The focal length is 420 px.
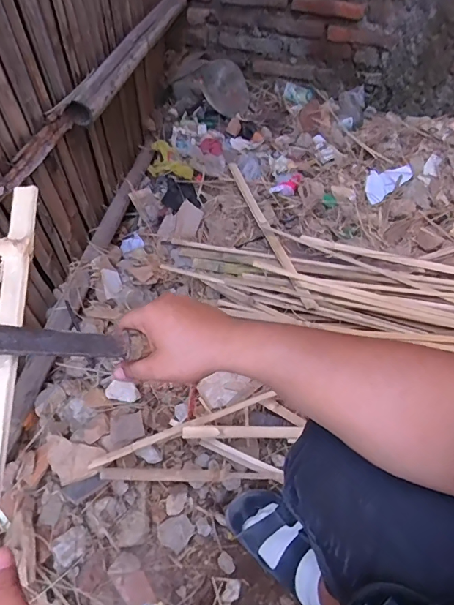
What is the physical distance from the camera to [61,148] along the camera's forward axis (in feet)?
2.819

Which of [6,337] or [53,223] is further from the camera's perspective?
[53,223]

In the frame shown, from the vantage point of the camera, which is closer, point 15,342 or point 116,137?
point 15,342

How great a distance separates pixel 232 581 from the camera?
0.674m

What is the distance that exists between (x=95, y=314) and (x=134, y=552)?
0.466 metres

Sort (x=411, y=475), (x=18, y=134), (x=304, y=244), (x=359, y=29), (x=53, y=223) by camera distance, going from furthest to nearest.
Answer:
(x=359, y=29), (x=304, y=244), (x=53, y=223), (x=18, y=134), (x=411, y=475)

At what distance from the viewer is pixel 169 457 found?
0.777 metres

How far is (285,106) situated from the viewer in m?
1.372

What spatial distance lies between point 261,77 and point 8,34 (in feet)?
3.101

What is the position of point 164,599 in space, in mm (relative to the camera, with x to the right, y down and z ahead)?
(-97, 460, 646)

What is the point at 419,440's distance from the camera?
1.102 ft

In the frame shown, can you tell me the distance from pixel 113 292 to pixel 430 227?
2.684ft

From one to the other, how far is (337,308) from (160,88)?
0.950m

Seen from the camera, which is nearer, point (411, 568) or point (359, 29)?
point (411, 568)

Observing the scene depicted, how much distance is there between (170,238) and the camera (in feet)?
3.460

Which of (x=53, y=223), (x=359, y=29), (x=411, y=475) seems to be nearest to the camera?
(x=411, y=475)

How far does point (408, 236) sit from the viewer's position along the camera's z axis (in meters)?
1.082

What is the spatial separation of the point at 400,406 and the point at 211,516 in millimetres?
514

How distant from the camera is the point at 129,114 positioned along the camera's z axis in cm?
116.7

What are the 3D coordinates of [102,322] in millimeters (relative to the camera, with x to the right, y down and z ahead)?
(-266, 42, 899)

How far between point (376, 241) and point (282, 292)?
1.085 feet

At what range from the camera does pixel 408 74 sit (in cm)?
135.4

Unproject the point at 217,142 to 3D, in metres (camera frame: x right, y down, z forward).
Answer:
(-0.028, -0.482, 1.277)
